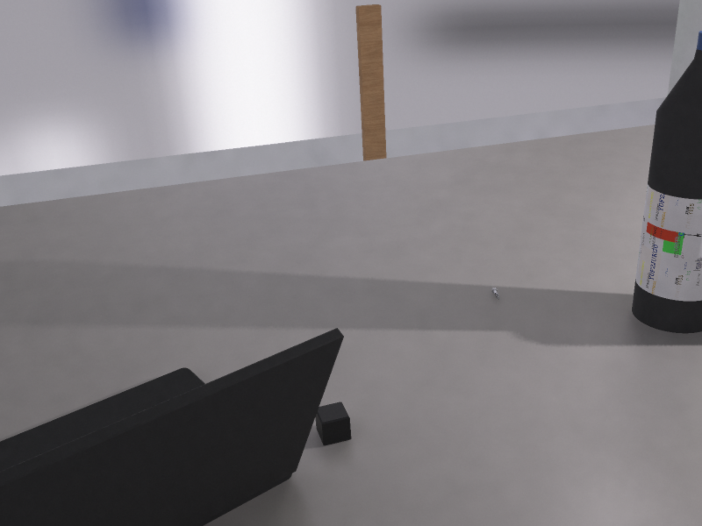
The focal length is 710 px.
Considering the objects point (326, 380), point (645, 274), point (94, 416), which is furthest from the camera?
point (645, 274)

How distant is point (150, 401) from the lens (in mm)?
692

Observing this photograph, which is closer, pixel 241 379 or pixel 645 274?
pixel 241 379

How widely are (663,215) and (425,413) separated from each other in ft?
1.07

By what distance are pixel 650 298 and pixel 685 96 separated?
220 mm

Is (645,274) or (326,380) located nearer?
(326,380)

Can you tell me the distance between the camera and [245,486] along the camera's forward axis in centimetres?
55.1

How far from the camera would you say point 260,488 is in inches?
22.66

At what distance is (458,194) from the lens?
1224 mm

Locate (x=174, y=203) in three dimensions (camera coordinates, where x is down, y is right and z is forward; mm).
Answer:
(-105, -314, 1260)

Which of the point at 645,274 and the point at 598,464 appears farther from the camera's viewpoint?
the point at 645,274

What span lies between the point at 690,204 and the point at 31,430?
0.68 m

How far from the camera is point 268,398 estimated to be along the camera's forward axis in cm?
46.4

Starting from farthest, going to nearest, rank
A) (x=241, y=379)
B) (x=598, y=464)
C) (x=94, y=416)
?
1. (x=94, y=416)
2. (x=598, y=464)
3. (x=241, y=379)

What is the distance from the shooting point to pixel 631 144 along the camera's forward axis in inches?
56.65

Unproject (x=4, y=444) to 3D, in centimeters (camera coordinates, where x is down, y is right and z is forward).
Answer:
(16.5, -31.5, 64.5)

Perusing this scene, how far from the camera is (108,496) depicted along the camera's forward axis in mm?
427

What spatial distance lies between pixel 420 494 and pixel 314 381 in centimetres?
15.9

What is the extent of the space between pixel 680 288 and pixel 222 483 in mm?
521

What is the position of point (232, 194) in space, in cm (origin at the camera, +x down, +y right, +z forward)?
(-12.5, -21.5, 129.0)

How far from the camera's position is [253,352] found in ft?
2.58

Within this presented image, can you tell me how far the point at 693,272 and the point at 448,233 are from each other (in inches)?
15.36

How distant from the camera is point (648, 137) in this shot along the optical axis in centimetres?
147.8
